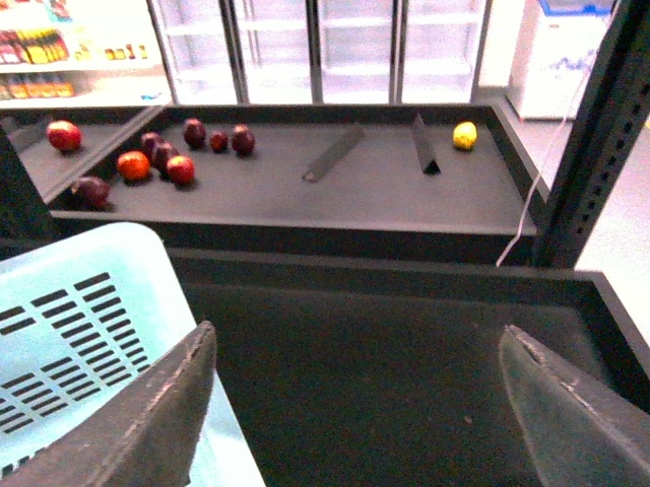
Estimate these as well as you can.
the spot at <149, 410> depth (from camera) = 2.7 inches.
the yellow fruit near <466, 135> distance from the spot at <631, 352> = 30.7 inches.
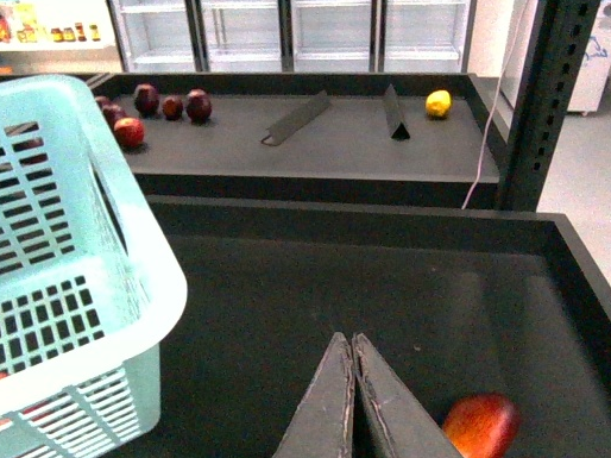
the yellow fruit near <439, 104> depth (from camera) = 50.7 inches.
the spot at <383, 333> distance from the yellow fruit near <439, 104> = 33.2 inches.
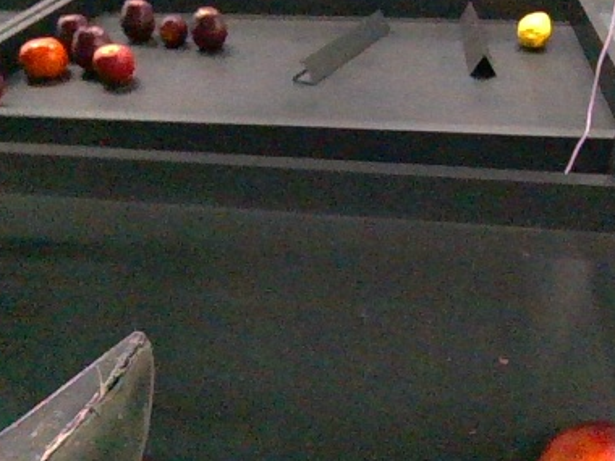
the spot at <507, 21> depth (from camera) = 56.2 inches.
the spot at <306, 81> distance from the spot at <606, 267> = 26.4 inches.
